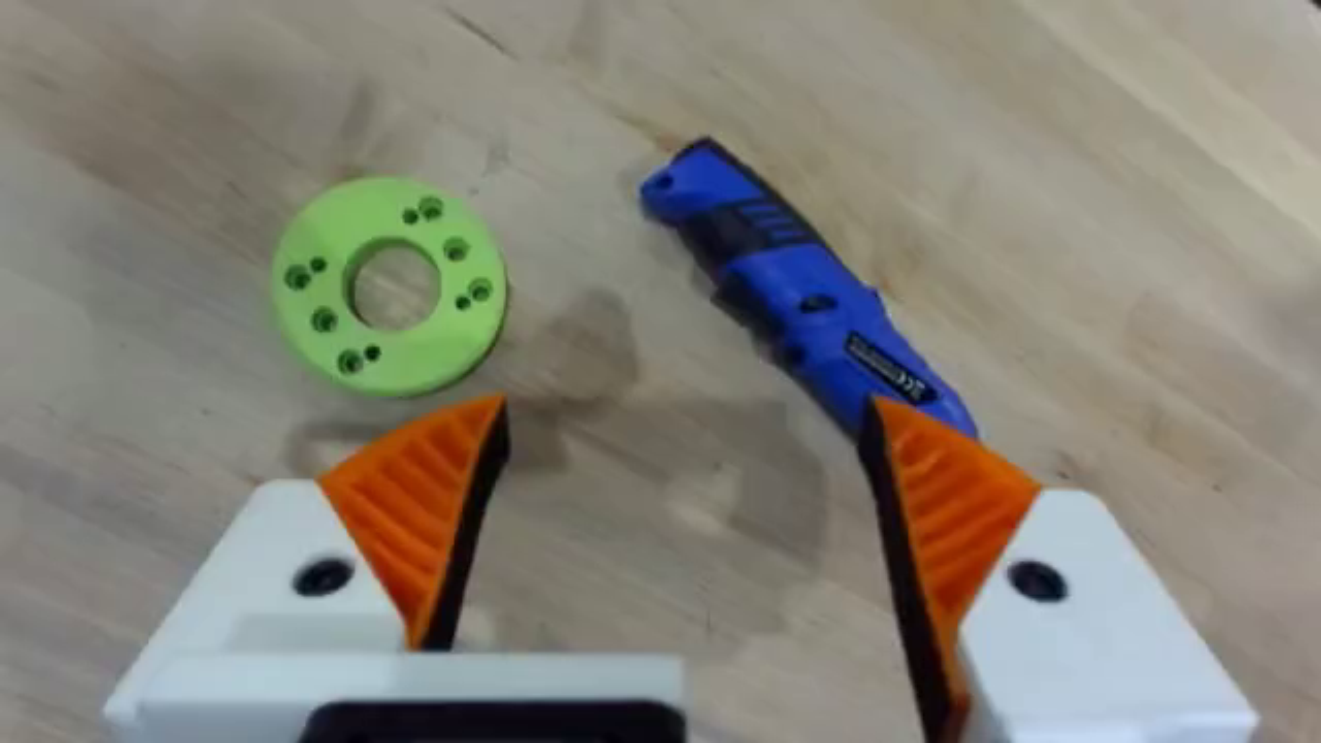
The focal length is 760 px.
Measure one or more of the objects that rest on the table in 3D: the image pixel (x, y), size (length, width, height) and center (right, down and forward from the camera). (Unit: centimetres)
1. green plastic ring: [316, 259]; [8.9, 8.6, 1.8]; [-11.1, -3.5, 31.6] cm
2. blue utility knife: [832, 331]; [17.4, 4.8, 4.6]; [6.3, -2.8, 34.4] cm

